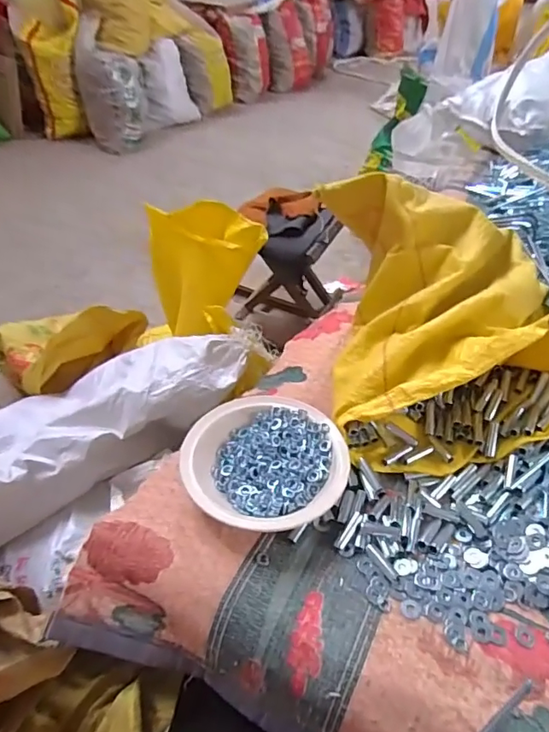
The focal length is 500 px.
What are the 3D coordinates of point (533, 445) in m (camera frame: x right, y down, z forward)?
(0.301, 0.093, 0.552)

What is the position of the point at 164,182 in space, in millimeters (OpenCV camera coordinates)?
(-404, -674, 1987)

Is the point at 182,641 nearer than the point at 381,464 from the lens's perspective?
Yes

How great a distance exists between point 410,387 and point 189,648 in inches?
13.75

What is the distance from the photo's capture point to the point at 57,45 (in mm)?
2282

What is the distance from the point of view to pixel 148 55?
8.080 ft

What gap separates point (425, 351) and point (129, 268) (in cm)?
146.0

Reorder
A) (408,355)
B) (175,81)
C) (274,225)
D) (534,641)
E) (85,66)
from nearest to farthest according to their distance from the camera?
(534,641), (408,355), (274,225), (85,66), (175,81)

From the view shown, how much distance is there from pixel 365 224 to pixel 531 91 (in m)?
0.833

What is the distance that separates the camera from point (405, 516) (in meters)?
0.512

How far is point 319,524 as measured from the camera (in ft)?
1.677

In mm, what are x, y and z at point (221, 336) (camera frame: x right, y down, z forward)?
(-94, -49, 928)

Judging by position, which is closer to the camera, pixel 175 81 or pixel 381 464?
pixel 381 464

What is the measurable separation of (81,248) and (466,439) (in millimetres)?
1591

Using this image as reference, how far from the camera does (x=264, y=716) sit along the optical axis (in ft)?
1.399

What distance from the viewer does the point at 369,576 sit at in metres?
0.468

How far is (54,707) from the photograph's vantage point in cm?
73.2

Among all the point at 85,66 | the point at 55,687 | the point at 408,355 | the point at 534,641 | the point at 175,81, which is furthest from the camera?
the point at 175,81

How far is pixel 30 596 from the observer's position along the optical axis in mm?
690

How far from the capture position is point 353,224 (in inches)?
27.38

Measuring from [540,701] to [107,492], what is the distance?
70.7cm

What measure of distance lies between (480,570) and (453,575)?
0.099ft

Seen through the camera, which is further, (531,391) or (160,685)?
(160,685)
